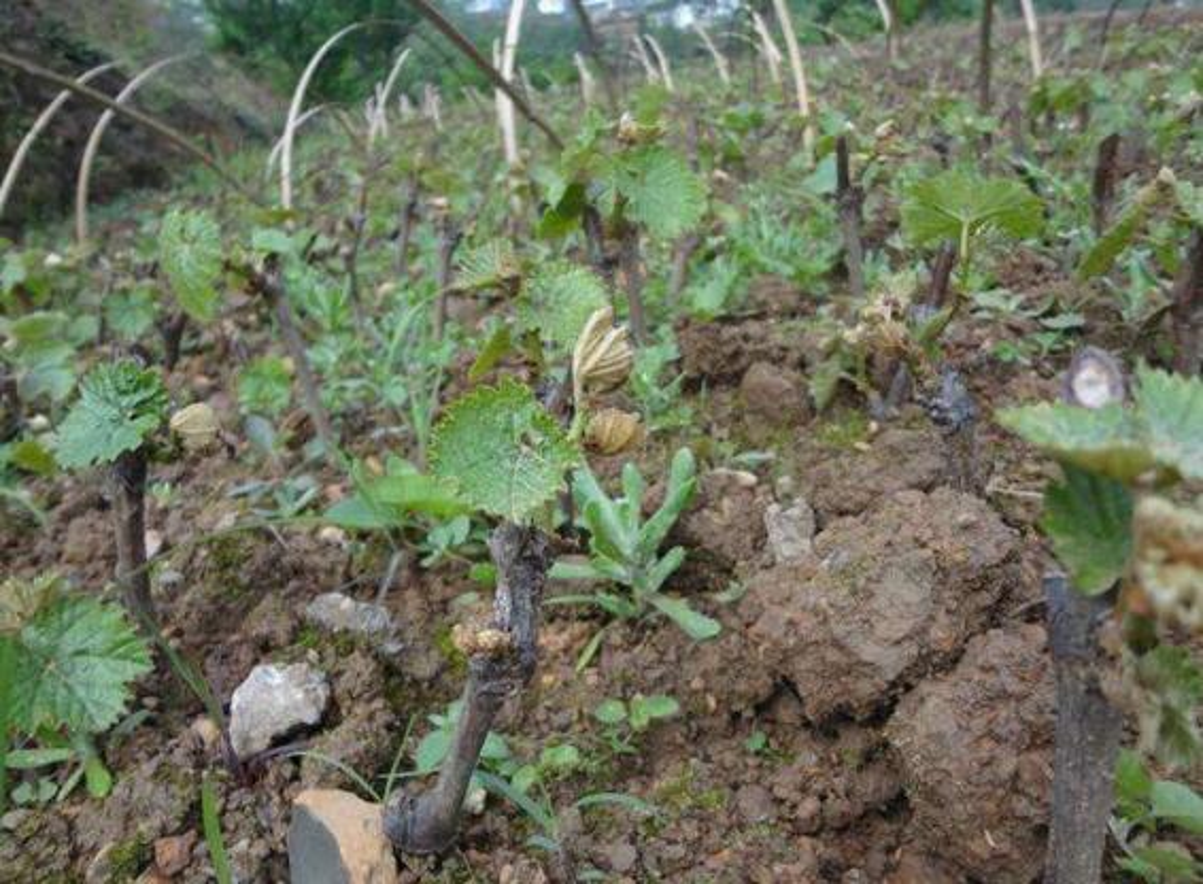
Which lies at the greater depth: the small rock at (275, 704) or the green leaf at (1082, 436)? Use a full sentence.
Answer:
In terms of distance to the camera, between the small rock at (275, 704) and the green leaf at (1082, 436) the larger belongs to the small rock.
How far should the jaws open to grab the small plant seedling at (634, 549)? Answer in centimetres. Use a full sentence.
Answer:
Side to side, the width of the small plant seedling at (634, 549) is about 6 centimeters.
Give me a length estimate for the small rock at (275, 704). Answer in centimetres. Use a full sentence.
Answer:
The maximum extent of the small rock at (275, 704) is roughly 4 centimeters.
